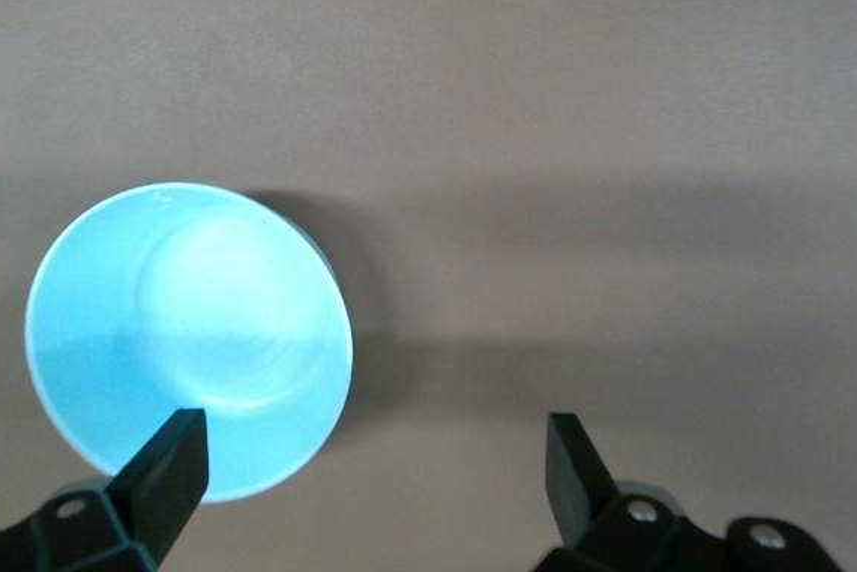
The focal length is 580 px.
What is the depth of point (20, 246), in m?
0.254
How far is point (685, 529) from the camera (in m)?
0.102
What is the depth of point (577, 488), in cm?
11.7
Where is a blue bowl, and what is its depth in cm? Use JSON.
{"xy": [179, 295], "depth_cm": 24.7}
